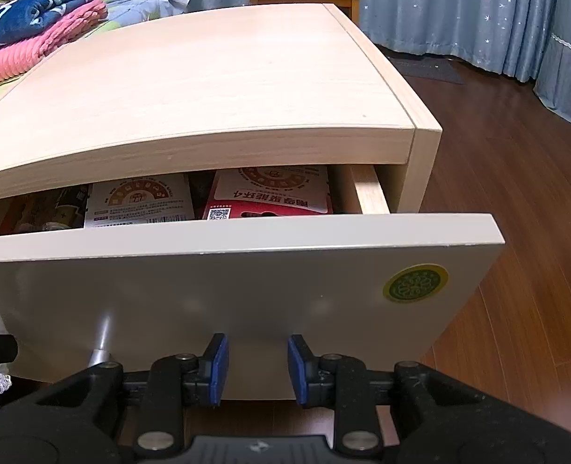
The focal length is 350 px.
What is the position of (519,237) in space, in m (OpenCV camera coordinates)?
(0.631, 0.002, 0.792)

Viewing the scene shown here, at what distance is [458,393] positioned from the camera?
71 millimetres

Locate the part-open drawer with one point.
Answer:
(191, 284)

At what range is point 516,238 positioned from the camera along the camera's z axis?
789 millimetres

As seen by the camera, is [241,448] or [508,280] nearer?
[241,448]

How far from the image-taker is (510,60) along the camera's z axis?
1.382m

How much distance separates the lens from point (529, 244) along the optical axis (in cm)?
77.4

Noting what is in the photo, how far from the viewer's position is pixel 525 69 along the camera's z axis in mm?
1383

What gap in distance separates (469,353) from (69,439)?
0.706 m

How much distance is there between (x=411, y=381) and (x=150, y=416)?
0.203 feet

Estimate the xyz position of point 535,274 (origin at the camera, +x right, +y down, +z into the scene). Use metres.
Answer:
(0.631, 0.091, 0.712)

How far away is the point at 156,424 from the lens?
0.190 feet

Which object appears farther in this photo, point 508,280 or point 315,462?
point 508,280

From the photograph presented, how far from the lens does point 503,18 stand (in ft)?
4.076

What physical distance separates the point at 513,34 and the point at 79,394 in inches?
78.98

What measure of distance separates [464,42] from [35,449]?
1947mm

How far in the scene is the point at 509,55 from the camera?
4.509 ft
